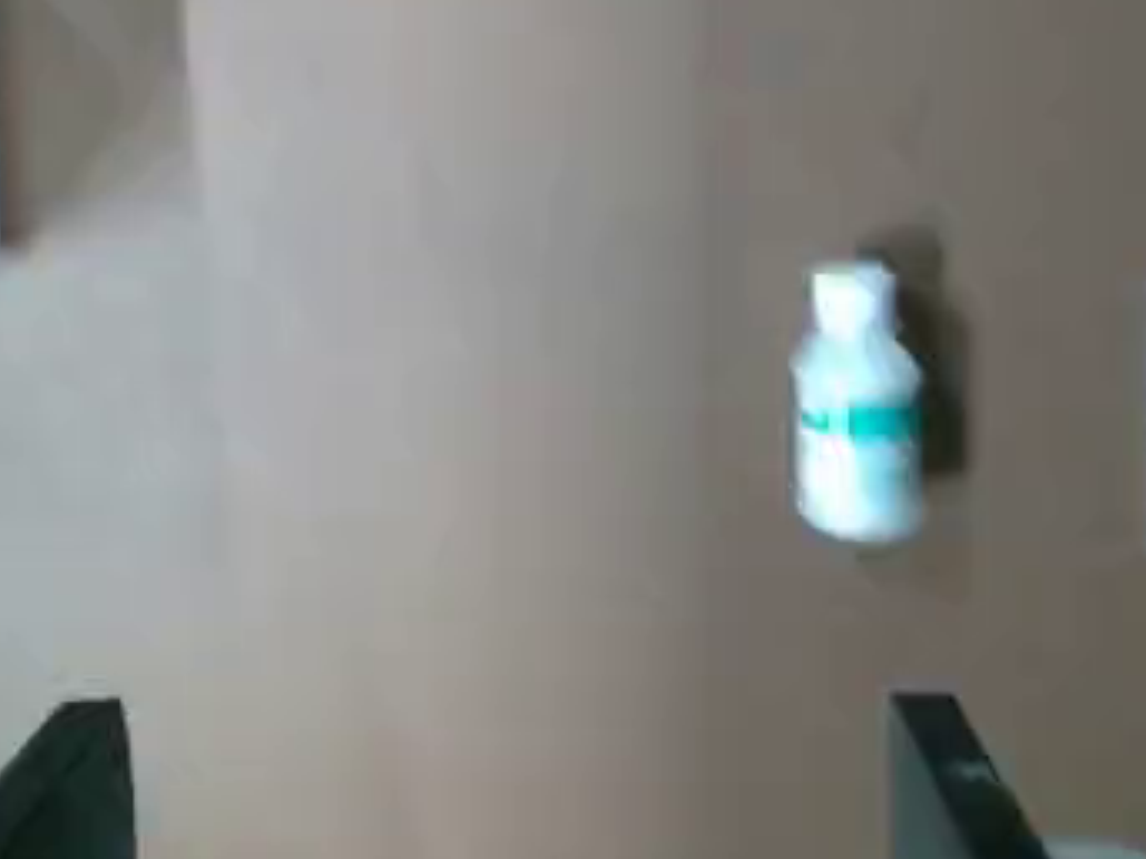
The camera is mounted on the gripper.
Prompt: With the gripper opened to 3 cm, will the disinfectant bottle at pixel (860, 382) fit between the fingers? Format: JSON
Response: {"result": false}

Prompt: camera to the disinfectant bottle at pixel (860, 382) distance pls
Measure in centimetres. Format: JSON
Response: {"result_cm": 48.4}

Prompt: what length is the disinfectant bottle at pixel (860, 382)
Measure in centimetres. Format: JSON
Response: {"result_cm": 10.6}

